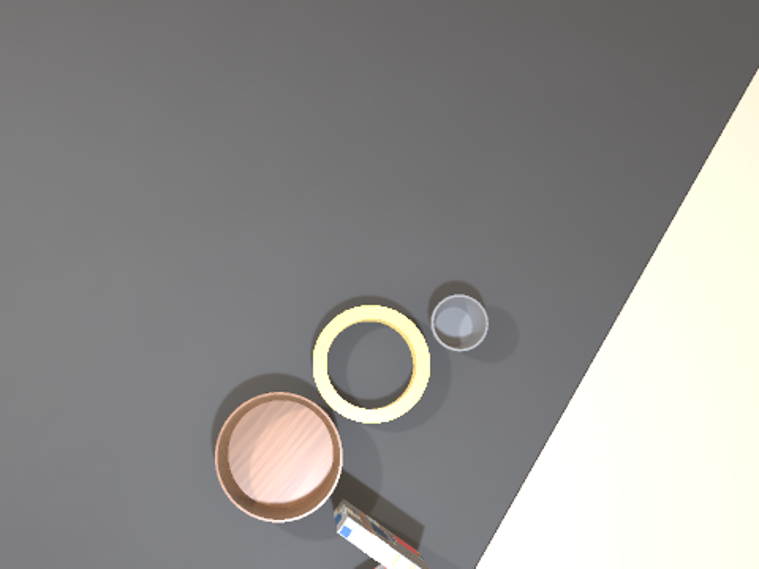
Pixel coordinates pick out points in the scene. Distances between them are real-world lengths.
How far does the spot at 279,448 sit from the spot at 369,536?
Approx. 13.2cm.

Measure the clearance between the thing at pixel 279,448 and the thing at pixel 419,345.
Approx. 0.7cm.

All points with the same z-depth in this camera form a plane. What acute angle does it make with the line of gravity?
Approx. 81°.

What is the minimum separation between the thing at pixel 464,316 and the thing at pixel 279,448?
Approx. 11.0cm.

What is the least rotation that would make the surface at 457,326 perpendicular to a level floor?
Approx. 90°.

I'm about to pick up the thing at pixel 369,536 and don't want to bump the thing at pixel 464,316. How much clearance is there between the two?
Approx. 15.2cm.

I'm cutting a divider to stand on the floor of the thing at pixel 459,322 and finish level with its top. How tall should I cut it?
Approx. 2.8cm.

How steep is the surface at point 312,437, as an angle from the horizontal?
Approx. 0°.

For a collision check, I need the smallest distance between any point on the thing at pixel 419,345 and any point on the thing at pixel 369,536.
Approx. 6.6cm.

